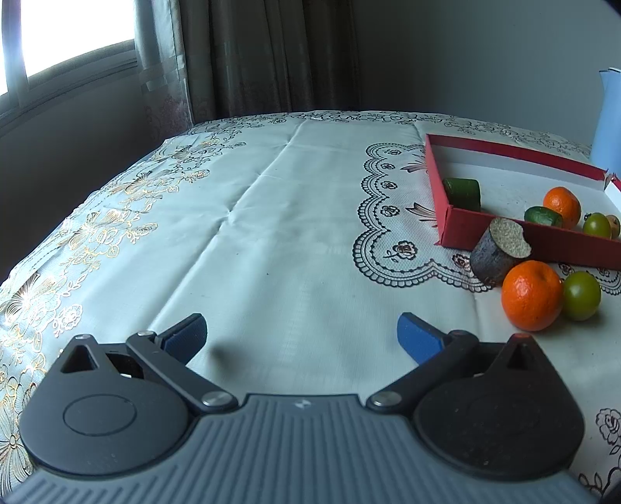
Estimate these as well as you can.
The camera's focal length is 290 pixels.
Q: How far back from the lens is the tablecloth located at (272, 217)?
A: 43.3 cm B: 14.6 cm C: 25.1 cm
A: C
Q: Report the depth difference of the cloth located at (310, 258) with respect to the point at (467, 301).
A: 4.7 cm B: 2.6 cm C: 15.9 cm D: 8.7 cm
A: A
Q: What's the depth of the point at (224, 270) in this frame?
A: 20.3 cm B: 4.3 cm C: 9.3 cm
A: A
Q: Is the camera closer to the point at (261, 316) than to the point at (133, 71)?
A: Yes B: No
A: A
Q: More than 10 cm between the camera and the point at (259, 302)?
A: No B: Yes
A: B
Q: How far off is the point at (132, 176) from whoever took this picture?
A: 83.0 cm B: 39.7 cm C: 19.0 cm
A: B
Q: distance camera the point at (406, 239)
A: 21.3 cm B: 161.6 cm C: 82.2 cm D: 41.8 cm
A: A
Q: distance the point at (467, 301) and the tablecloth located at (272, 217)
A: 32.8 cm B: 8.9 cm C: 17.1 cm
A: C
